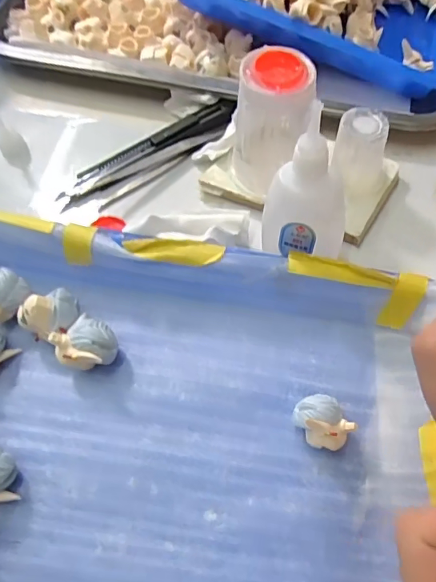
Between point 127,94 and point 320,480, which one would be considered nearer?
point 320,480

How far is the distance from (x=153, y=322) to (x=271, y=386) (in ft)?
0.251

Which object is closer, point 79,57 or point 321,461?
point 321,461

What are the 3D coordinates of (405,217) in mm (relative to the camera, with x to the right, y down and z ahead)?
(123, -45, 283)

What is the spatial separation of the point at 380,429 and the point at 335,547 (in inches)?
2.41

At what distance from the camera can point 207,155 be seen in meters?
0.311

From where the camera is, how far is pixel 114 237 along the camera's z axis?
25.4 cm

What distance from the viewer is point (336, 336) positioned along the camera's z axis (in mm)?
236

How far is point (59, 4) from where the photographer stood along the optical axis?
0.402 metres

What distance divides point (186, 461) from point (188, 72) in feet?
0.891

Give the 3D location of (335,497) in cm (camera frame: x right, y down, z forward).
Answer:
(5.6, 9.9, 18.8)

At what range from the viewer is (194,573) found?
6.92 inches

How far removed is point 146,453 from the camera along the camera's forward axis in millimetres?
208

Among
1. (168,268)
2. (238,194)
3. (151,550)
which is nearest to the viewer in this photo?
(151,550)

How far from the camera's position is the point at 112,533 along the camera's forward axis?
0.189 meters

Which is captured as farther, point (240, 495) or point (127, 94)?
point (127, 94)

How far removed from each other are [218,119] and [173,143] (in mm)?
41

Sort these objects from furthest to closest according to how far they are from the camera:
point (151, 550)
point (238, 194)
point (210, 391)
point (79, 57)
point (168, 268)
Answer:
point (79, 57), point (238, 194), point (168, 268), point (210, 391), point (151, 550)

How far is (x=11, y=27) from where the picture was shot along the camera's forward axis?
15.09 inches

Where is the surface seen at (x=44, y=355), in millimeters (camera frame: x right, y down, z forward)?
(-89, 38, 246)

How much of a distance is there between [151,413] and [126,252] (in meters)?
0.085

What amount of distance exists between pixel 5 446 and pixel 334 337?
17.4 cm

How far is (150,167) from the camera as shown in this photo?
0.318 metres
